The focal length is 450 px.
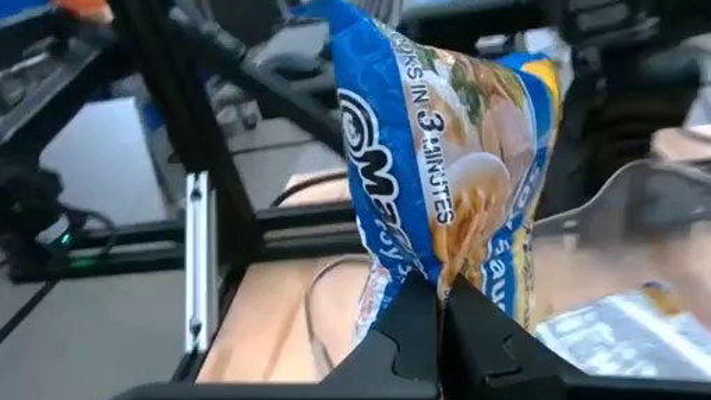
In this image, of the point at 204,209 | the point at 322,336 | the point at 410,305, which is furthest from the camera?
the point at 204,209

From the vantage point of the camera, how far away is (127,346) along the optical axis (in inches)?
16.94

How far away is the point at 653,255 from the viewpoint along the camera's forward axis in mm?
374

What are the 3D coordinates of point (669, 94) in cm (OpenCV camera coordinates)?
(23.0, -7.7, 31.7)

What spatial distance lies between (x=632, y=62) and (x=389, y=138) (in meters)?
0.297

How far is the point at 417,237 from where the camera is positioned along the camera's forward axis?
9.3cm

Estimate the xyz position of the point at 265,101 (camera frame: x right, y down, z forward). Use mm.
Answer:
(-95, -105, 485)

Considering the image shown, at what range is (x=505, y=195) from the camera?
0.108m

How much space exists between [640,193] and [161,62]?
43.9cm

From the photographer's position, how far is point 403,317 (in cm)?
7.8

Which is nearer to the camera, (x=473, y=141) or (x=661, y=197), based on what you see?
(x=473, y=141)

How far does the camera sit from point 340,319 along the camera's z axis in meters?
0.394

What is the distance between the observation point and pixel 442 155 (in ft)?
0.307

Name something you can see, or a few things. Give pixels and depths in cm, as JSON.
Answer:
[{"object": "blue-and-white noodle packet", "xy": [452, 176], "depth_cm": 9.5}]

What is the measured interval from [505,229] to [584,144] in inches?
11.32

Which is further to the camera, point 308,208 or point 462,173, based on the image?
point 308,208

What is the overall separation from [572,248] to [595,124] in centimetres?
12.1

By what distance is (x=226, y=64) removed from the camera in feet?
1.507
